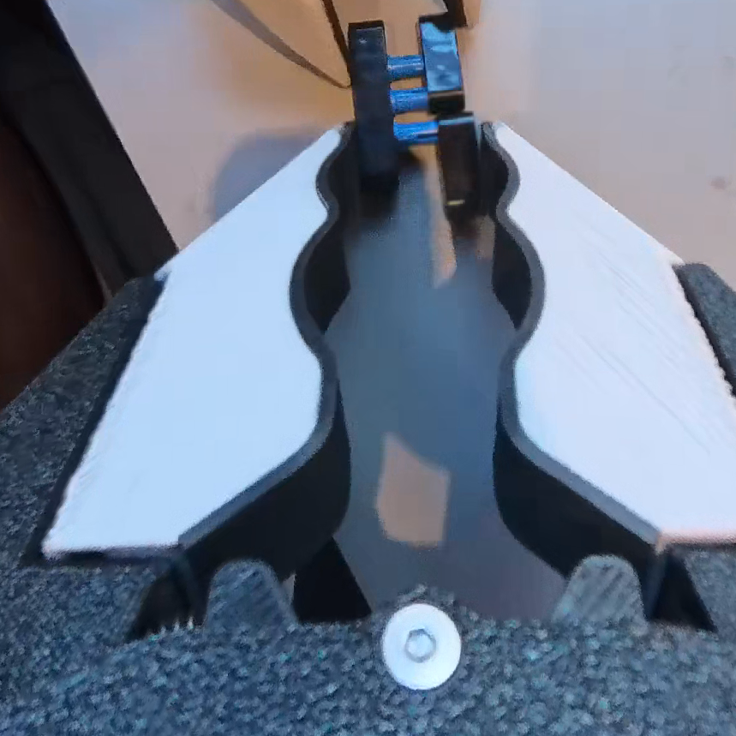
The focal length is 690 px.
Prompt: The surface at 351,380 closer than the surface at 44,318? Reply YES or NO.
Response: YES

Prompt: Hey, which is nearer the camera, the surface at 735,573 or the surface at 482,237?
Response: The surface at 735,573

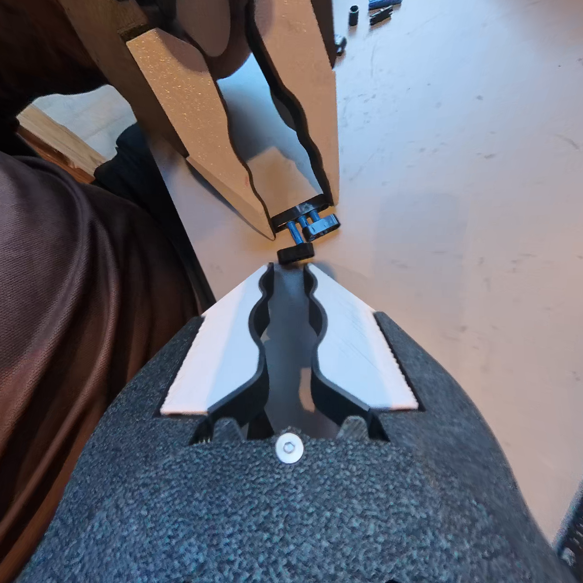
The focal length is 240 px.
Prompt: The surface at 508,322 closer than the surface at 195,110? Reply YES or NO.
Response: NO

